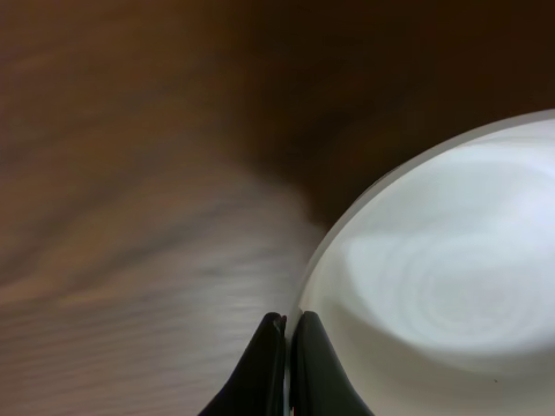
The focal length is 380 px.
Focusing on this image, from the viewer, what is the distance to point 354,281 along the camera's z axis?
12.6cm

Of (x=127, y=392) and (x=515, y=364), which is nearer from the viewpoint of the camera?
(x=515, y=364)

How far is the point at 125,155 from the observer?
4.81 inches

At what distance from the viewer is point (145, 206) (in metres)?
0.127

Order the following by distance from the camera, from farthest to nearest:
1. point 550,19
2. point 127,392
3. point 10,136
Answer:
point 127,392 → point 10,136 → point 550,19

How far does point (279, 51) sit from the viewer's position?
0.107 meters

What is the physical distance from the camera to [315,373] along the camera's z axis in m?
0.063

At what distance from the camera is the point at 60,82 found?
11.7 centimetres

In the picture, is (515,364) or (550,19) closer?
(550,19)

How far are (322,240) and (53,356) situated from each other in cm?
12.0

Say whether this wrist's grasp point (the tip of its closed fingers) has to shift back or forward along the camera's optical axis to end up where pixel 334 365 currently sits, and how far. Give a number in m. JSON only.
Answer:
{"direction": "back", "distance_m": 0.029}

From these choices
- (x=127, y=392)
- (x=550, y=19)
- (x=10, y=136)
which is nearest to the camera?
(x=550, y=19)

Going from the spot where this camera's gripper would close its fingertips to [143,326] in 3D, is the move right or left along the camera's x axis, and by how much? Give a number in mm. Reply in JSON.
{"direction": "left", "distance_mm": 53}

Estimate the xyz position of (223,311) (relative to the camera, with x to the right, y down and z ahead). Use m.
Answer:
(-0.019, 0.038, 0.137)

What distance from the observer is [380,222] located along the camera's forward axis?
0.119m

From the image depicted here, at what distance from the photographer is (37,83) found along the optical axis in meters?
0.118

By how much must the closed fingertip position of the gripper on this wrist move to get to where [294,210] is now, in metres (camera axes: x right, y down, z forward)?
(0.004, -0.034, 0.027)

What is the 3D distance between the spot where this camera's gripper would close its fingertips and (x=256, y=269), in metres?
0.039

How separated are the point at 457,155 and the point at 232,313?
92mm

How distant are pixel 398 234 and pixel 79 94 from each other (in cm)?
11.0

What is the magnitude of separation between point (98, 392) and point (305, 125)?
138mm

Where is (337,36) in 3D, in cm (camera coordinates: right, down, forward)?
(1.7, -4.8, 10.4)

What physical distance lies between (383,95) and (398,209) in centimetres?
3.5

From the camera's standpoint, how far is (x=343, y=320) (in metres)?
0.127

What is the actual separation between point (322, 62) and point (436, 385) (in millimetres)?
117

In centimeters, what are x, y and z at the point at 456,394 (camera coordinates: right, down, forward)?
(6.4, 6.7, 13.2)
